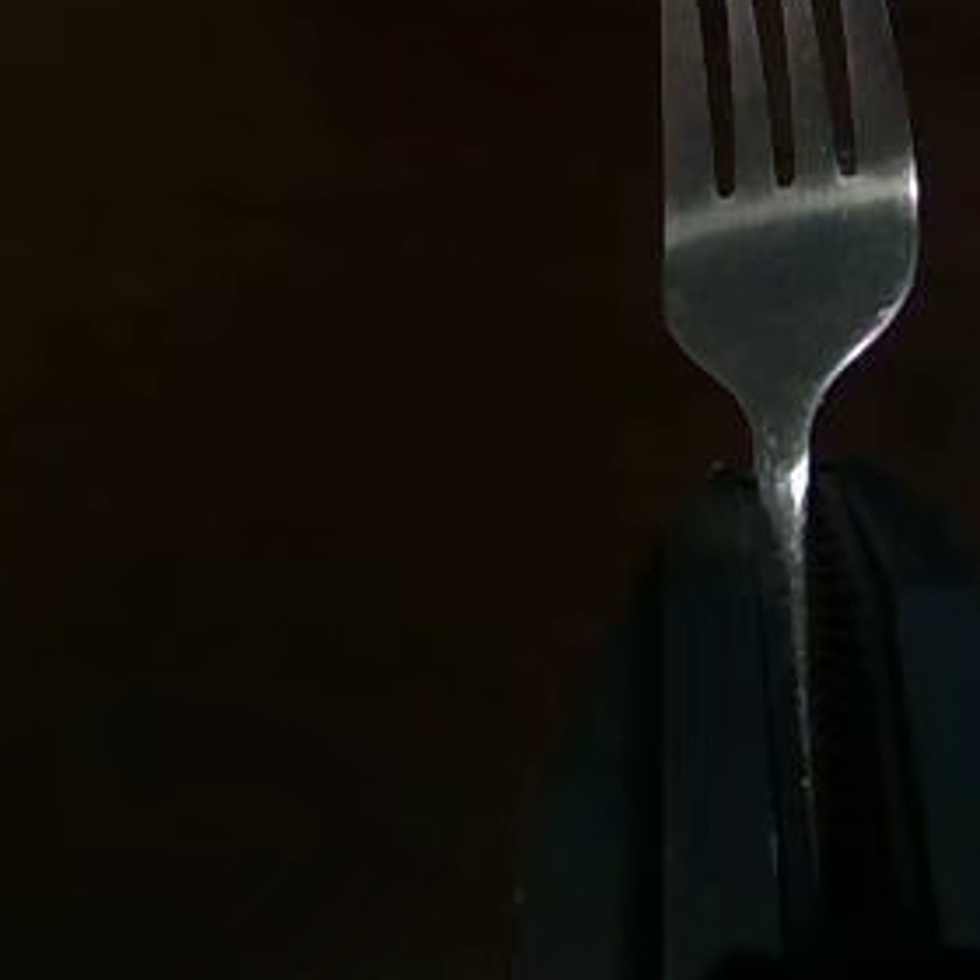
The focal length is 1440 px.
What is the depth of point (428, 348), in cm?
29.2
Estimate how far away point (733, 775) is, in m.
0.07
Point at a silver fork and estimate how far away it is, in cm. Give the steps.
Position in the image: (789, 271)
Edges: (670, 321), (890, 321)
Size in the image = 890 - 670 = 220 px
Real size: about 1.9 cm
Distance from the camera = focal length * real size / size in the image = 1440 * 1.9 / 220 = 12.4 cm
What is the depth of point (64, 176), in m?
0.37
